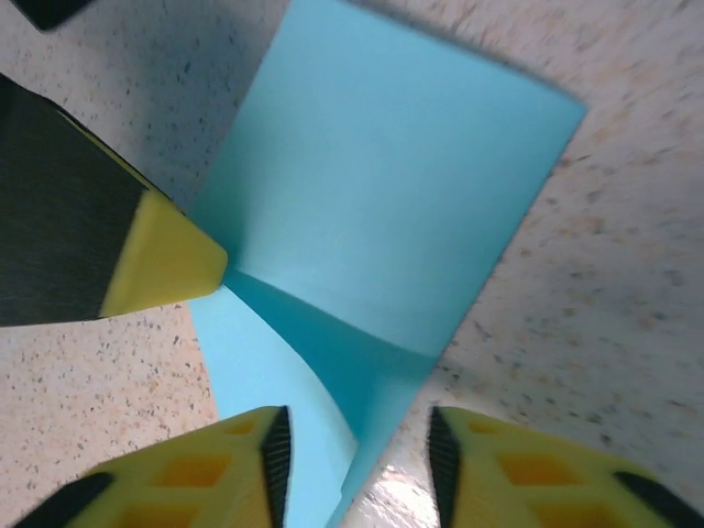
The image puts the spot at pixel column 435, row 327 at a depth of 137 mm.
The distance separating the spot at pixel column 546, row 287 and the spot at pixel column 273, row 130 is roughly 115 mm.
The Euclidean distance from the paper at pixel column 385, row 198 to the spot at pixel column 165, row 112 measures 124 mm.
